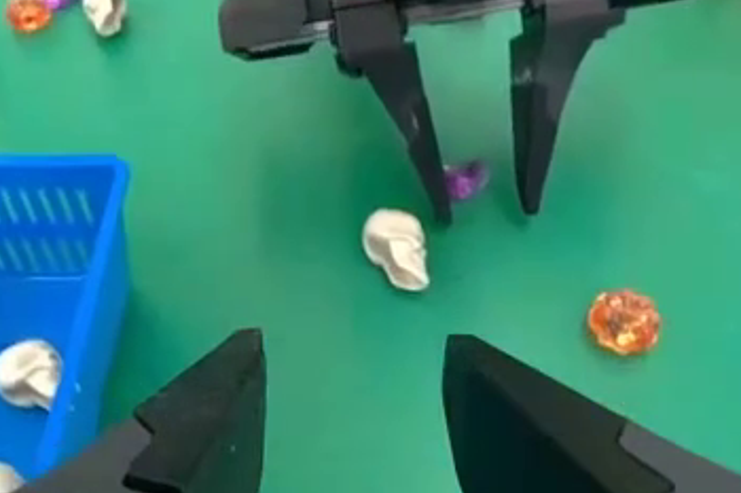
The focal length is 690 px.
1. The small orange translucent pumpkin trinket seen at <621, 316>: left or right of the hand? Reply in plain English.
Right, as far as I can tell.
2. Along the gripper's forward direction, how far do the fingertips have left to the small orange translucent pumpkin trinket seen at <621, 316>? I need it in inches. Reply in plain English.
Approximately 4.9 inches.
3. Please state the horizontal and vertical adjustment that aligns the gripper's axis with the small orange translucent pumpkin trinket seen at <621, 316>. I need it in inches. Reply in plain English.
You'd move 4.2 inches to the right and 2.1 inches down.
